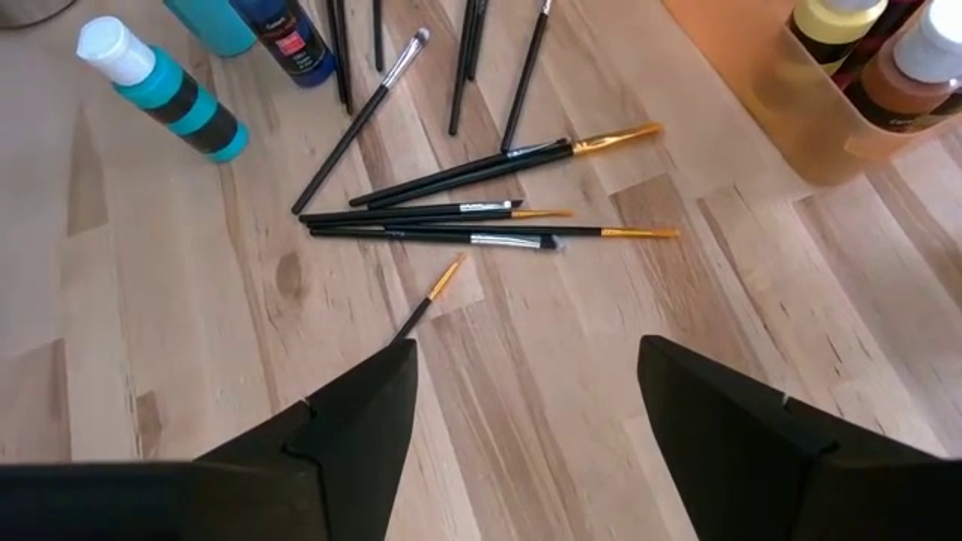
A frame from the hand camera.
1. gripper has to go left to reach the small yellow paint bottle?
no
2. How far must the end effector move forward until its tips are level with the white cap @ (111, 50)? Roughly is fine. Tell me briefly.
Roughly 17 centimetres ahead of the tips.
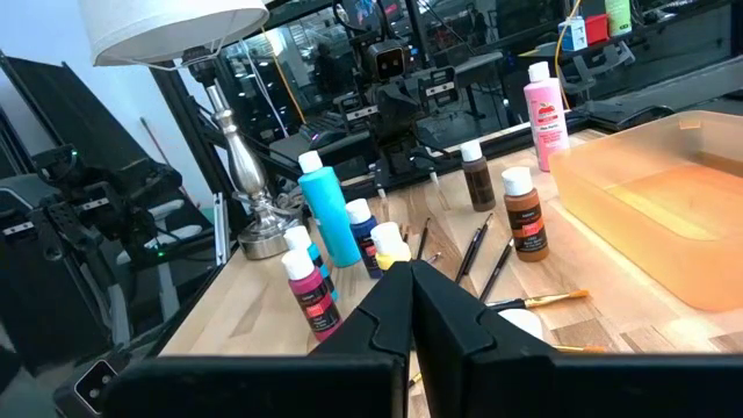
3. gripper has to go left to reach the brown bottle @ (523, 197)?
no
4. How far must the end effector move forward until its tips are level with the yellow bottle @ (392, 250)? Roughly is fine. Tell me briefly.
Roughly 22 centimetres ahead of the tips.
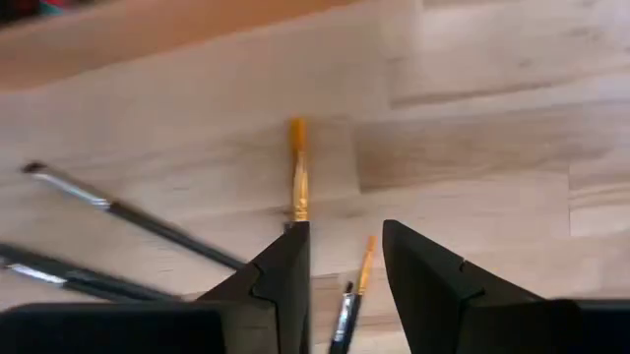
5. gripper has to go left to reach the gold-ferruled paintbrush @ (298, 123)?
yes
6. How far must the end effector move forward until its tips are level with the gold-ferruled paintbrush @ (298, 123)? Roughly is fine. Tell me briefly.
Roughly 7 centimetres ahead of the tips.
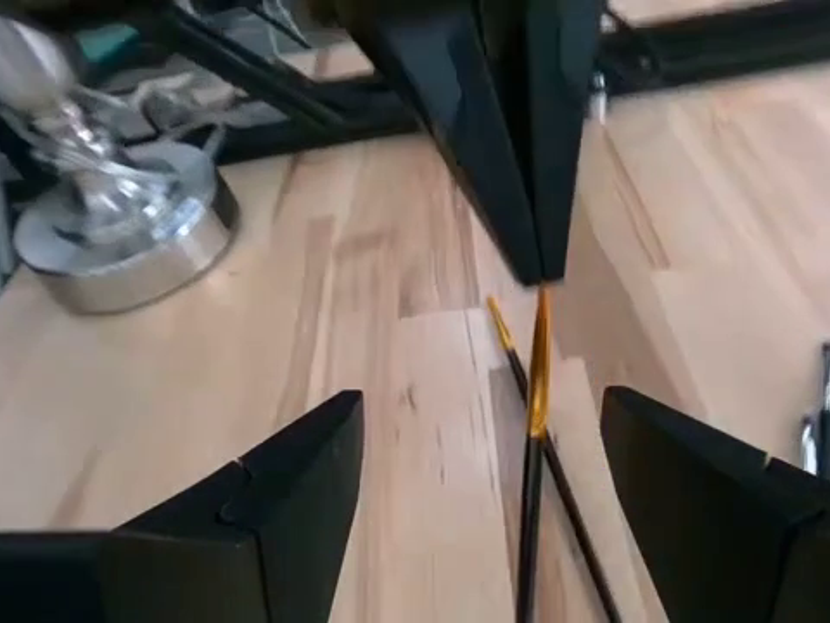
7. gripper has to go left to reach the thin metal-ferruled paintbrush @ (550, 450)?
no
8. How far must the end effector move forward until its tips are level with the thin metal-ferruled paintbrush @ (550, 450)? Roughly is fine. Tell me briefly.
Roughly 10 centimetres ahead of the tips.
